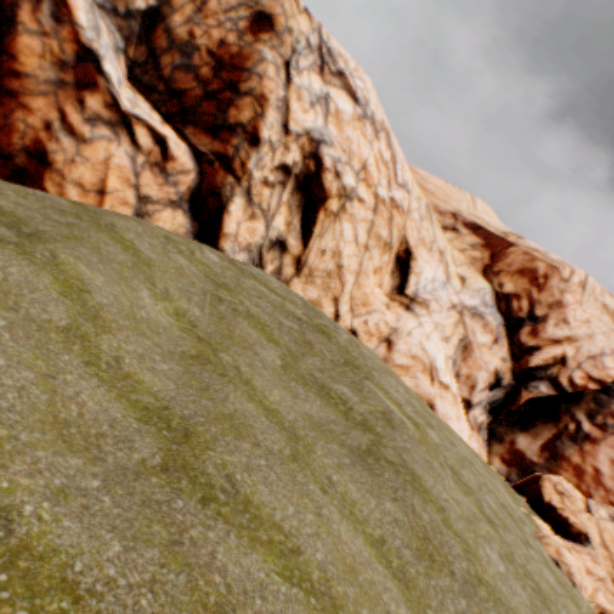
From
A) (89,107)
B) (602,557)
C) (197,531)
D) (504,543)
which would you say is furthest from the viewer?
(602,557)

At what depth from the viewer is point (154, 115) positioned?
2109cm

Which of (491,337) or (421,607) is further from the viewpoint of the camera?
(491,337)

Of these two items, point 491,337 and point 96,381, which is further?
point 491,337

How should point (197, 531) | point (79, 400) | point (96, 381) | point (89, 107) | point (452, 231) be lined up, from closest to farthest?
point (197, 531), point (79, 400), point (96, 381), point (89, 107), point (452, 231)

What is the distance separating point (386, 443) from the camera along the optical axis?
1274cm

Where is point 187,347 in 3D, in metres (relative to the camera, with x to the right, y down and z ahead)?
(-2.47, 0.88, 11.32)

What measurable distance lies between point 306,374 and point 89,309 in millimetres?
6125

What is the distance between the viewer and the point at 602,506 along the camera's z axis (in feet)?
90.1

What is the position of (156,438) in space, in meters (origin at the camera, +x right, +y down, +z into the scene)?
(-2.05, 1.80, 7.26)

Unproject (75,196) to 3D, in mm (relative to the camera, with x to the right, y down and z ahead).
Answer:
(-7815, -3630, 19024)

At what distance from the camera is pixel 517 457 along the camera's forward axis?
123 feet

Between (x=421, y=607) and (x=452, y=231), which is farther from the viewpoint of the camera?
(x=452, y=231)

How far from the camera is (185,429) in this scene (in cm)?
790

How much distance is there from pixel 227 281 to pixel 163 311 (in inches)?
208

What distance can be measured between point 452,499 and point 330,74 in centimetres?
1866

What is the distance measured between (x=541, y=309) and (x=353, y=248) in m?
16.4

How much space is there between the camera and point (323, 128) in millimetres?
24049

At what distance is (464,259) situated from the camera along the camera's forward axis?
3909cm

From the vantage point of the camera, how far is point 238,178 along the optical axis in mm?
21353

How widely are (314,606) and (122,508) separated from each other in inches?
91.7

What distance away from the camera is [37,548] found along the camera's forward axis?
4.33 m

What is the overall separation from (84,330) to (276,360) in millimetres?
5848
